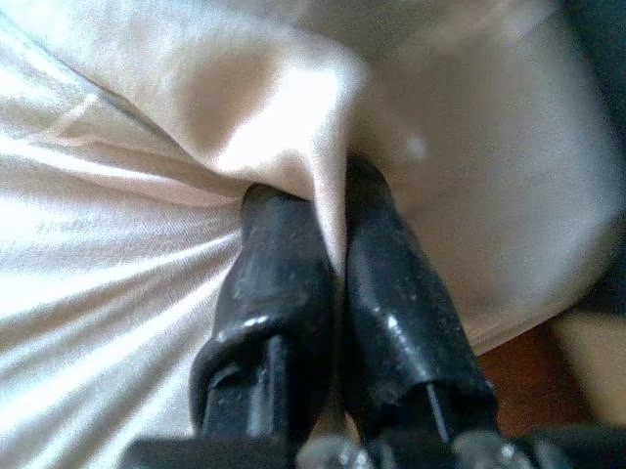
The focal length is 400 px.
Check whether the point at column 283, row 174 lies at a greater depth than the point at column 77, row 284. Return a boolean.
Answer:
False
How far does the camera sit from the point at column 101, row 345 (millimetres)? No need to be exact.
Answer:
93
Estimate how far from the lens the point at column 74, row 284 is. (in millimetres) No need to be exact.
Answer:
92
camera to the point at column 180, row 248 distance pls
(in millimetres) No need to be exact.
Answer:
93
